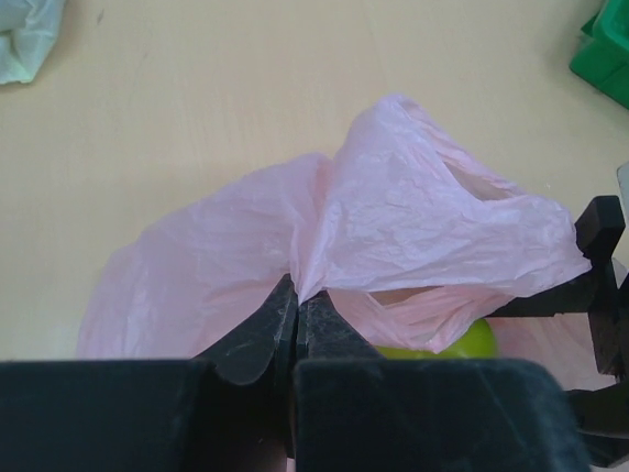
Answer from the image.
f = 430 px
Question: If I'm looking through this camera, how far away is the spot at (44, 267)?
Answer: Approximately 31.2 centimetres.

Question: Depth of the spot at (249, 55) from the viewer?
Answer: The depth is 39.5 centimetres.

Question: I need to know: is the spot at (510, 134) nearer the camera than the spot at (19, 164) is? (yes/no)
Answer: No

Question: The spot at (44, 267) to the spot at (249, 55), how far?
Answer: ~24.7 centimetres

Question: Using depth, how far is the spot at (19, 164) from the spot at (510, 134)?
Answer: It's about 43.4 centimetres.

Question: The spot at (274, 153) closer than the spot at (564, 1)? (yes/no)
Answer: Yes

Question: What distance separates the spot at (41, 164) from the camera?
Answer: It's about 33.3 centimetres away.

